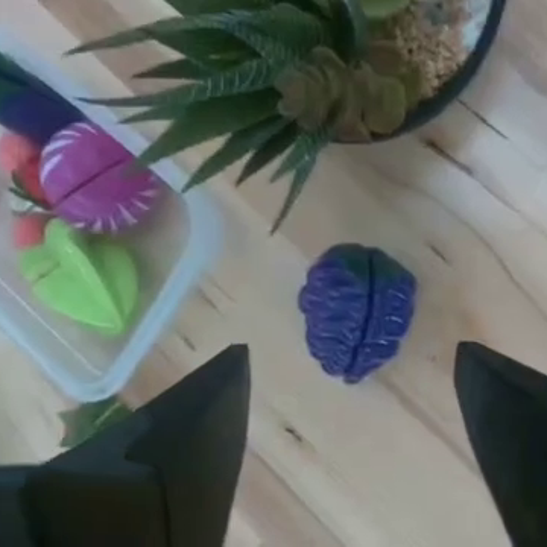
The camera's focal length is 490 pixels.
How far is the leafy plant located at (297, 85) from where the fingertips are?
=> 7.8cm
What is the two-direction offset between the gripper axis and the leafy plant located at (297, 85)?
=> 1.4cm left; 5.7cm up
